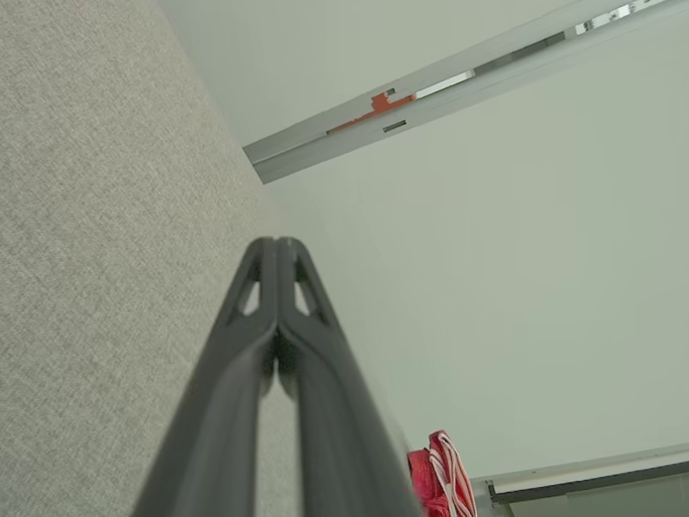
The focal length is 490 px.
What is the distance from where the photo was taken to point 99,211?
0.21 m

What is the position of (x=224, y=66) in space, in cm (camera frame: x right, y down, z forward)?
(-17.5, -28.5, 67.9)

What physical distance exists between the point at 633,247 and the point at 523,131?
29.7cm

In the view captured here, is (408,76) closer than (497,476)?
Yes

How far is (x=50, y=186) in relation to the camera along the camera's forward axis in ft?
0.62

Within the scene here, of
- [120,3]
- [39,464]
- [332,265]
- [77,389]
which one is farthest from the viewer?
[332,265]

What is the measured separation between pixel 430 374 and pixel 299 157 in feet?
1.83

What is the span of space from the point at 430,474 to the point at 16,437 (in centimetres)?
57.7

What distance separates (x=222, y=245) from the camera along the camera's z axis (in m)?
0.32

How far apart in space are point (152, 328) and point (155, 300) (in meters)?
0.01

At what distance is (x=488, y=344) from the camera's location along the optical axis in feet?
3.31

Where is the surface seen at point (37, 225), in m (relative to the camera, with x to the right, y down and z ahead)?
(-0.125, -0.013, 0.179)

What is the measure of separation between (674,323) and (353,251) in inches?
23.53

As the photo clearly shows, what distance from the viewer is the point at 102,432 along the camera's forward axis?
186 millimetres

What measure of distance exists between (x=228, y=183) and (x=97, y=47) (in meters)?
0.14

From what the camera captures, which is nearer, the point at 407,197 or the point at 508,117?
the point at 508,117

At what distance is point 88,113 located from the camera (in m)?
0.23

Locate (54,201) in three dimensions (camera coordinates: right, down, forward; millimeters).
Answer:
(-125, -24, 190)

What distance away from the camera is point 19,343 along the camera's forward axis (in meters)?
0.16

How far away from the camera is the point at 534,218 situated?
0.84 m

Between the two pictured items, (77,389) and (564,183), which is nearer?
(77,389)

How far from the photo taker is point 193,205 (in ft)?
0.99

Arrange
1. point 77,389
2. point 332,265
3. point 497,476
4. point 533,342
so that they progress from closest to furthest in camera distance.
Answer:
point 77,389, point 332,265, point 533,342, point 497,476
